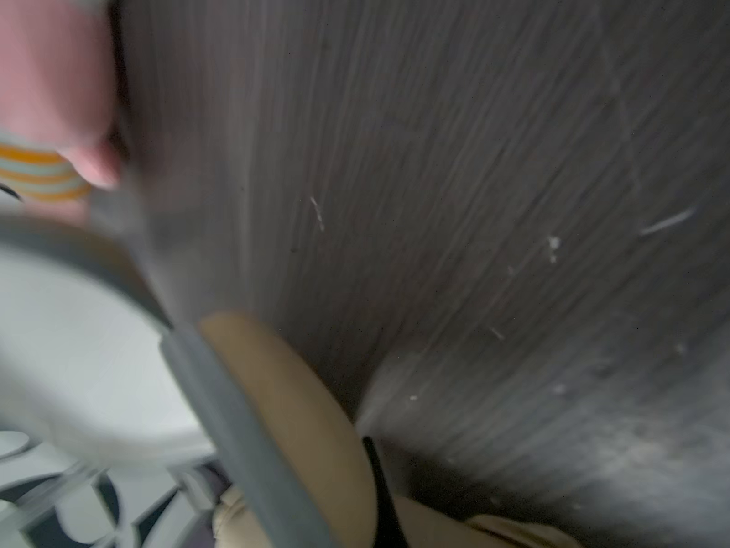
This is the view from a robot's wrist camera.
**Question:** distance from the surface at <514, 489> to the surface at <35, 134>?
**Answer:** approx. 239 millimeters

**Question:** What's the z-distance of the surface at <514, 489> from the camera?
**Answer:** approx. 96 millimeters

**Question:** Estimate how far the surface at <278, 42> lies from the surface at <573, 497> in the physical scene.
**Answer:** approx. 145 millimeters

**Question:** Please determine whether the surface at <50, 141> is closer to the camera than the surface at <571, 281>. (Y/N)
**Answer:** N

